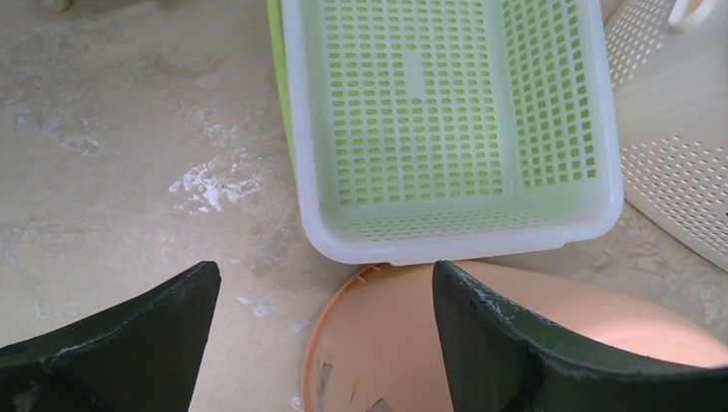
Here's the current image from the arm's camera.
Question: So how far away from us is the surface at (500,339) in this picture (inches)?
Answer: 3.6 inches.

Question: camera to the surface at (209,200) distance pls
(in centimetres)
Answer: 38.1 centimetres.

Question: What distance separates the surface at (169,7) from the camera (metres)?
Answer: 0.384 metres.

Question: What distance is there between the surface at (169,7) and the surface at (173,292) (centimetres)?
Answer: 37.3 centimetres.

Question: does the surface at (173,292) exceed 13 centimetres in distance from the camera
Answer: No.

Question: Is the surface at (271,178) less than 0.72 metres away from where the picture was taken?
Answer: Yes.

